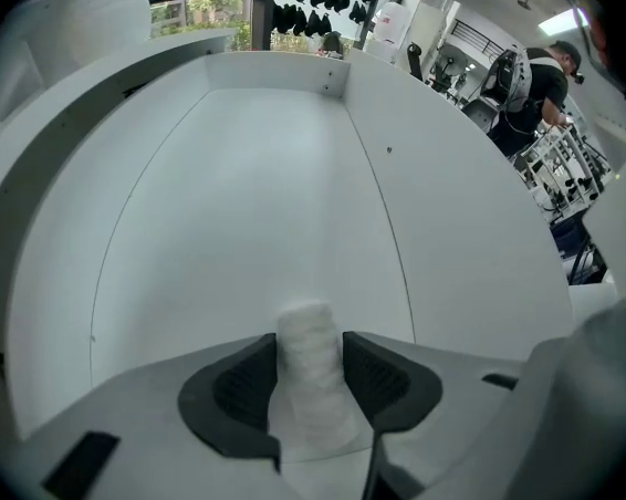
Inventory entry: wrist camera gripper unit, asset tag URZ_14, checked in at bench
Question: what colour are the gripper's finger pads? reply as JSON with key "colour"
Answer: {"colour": "black"}

Question: How far is the spot at pixel (392, 165) from me, looking through this camera? (in inches) No need to be exact. Return JSON.
Answer: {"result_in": 6}

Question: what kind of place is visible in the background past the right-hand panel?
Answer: a workshop or lab-like room

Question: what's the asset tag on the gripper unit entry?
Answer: URZ_14

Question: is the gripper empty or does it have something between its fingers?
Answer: It has a soft-looking white item between its fingers.

